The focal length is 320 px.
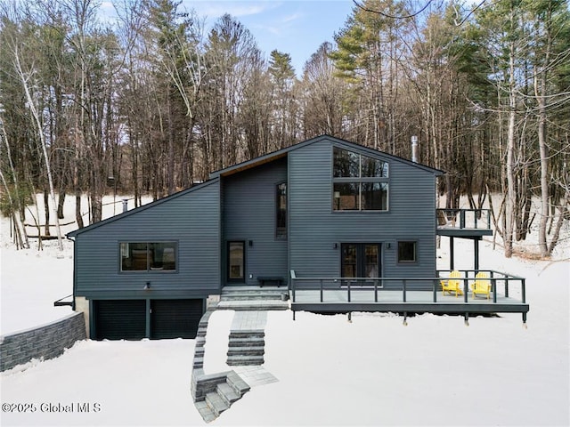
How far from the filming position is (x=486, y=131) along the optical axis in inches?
842

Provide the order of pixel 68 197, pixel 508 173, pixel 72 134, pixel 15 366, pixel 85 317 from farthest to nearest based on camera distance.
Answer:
pixel 68 197 > pixel 72 134 > pixel 508 173 > pixel 85 317 > pixel 15 366

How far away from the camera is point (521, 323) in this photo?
8.34 metres

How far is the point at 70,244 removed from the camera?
57.9 ft

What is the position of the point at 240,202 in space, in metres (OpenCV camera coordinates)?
(-1.50, -0.37, 10.78)

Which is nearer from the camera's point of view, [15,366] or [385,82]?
[15,366]

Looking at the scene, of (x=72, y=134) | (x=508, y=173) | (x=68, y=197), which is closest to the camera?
(x=508, y=173)

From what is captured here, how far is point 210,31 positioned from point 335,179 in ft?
47.3

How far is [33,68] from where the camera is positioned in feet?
53.7

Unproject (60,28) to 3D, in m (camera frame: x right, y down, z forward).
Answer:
(-11.11, -9.13, 16.02)

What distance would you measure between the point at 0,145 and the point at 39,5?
26.8ft

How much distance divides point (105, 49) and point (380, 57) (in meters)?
15.0

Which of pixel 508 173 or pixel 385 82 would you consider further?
pixel 385 82

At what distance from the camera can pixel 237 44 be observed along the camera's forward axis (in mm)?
19656

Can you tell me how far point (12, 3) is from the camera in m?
16.3

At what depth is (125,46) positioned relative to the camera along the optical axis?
17.4 metres

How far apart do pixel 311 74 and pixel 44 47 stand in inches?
616

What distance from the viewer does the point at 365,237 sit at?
1000 centimetres

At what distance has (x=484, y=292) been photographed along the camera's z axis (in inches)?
336

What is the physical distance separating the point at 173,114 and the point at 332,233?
14.2m

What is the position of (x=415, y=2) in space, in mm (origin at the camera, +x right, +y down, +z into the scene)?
(6649, -10780, 16516)

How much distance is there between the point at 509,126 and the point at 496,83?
3.17 meters

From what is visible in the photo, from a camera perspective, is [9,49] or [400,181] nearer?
[400,181]
